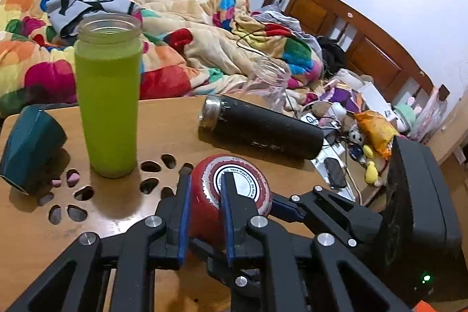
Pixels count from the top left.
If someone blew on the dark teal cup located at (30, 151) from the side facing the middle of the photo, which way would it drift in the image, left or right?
left
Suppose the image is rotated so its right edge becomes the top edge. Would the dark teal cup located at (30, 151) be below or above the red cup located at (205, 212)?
below
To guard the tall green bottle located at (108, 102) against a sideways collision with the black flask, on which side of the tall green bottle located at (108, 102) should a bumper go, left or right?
right
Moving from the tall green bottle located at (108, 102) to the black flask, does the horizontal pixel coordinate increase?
yes
